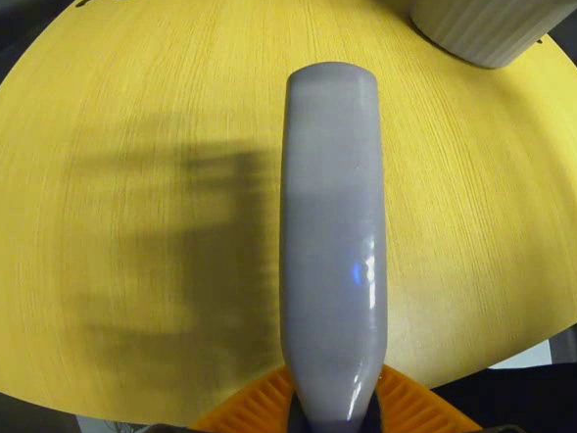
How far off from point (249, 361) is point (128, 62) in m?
0.268

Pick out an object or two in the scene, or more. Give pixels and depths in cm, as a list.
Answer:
- broom (334, 235): 9.8 cm
- yellow desk (103, 156): 18.7 cm

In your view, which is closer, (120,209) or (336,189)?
(336,189)

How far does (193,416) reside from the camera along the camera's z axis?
142 mm

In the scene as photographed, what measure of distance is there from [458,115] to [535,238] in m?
0.137

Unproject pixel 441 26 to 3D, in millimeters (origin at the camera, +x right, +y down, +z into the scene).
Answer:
(150, -230, 244)

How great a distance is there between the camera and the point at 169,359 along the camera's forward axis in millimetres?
153

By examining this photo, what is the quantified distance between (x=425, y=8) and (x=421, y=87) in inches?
5.42

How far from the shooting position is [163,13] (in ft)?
0.769

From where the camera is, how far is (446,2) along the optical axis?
0.719 ft

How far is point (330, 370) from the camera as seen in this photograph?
90 mm

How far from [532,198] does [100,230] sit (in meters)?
0.333

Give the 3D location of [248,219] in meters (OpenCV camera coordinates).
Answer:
(-0.024, 0.002, 0.182)

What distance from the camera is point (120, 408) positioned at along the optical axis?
139 mm

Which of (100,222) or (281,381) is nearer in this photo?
(281,381)

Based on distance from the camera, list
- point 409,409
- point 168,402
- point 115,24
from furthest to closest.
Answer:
point 115,24, point 168,402, point 409,409

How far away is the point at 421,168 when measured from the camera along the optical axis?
20.6cm

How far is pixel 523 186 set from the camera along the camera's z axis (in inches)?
8.43
